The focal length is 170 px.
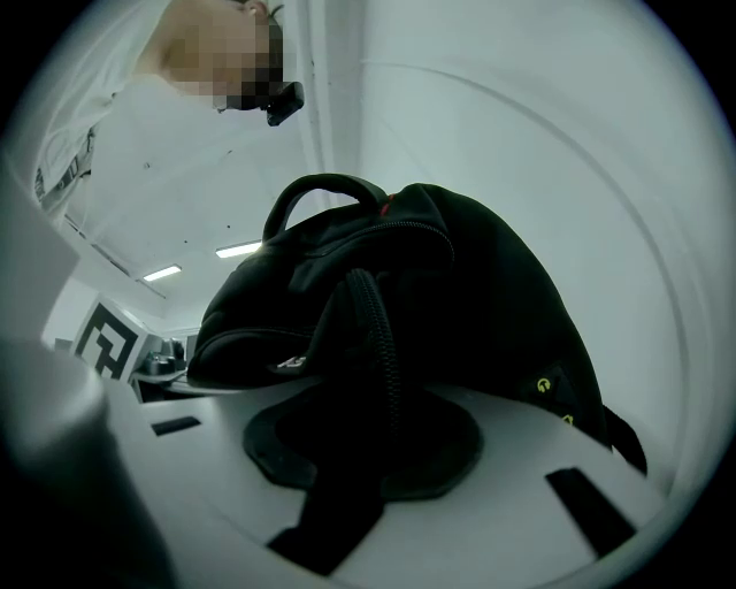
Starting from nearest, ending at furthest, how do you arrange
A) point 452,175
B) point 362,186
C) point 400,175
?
point 362,186, point 452,175, point 400,175

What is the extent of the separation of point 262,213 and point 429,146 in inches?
110.29

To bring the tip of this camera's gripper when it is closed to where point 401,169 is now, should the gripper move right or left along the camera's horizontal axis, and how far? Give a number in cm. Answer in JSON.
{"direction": "right", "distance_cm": 14.1}

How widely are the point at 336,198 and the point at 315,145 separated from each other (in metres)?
0.655

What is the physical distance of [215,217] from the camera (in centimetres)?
209.8

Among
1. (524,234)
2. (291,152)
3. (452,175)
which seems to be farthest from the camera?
(291,152)

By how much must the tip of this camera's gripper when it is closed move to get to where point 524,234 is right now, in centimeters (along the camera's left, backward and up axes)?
(-25.6, -10.8, 14.5)

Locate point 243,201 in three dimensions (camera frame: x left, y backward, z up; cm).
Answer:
(184.0, -205.2, 131.9)

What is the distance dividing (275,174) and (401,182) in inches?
82.78

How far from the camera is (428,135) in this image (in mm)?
382

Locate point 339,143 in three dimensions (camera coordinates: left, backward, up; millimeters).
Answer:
(281, -1363, 1434)

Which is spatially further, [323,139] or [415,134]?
[323,139]

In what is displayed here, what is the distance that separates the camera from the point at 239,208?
2131mm

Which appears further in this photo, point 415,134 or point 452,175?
point 415,134

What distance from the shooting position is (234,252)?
2.220 m

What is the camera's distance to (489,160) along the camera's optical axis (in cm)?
23.6

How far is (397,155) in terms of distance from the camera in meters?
0.625

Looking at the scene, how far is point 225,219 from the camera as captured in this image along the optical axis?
2199mm

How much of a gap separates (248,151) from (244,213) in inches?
40.73

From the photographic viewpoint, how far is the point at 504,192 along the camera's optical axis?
23.1 cm

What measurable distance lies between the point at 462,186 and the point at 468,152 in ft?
0.251

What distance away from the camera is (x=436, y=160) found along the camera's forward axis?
39.0 cm

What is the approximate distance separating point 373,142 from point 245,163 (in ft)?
5.841

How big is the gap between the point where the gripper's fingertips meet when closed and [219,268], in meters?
4.251

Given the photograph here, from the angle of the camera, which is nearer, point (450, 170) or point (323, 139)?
point (450, 170)

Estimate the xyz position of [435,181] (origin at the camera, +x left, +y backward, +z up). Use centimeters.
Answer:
(-18.6, -42.3, 31.1)
